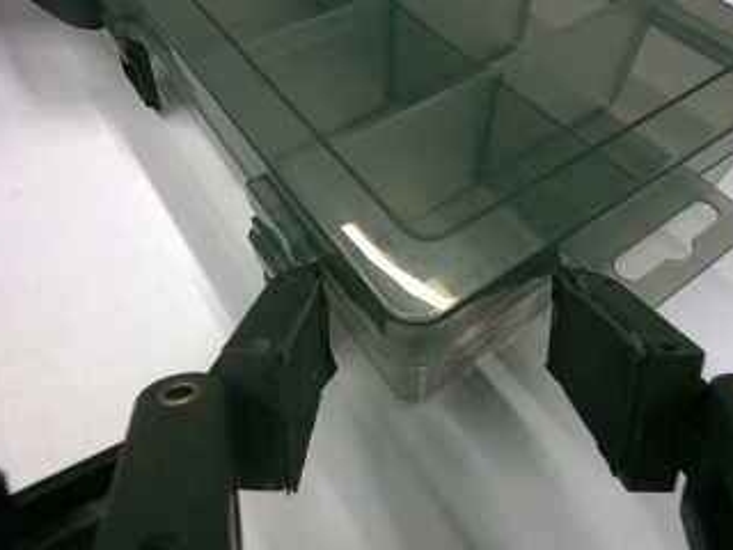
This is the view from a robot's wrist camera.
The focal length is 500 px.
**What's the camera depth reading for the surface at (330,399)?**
12.5 centimeters.

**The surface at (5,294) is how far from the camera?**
14.9 centimeters.

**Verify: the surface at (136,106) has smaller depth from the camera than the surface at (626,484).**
Nope.

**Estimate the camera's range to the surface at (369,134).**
11.5 centimeters.

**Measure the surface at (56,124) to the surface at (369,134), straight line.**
13.9 centimeters.

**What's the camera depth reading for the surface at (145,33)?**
15.5 centimeters.

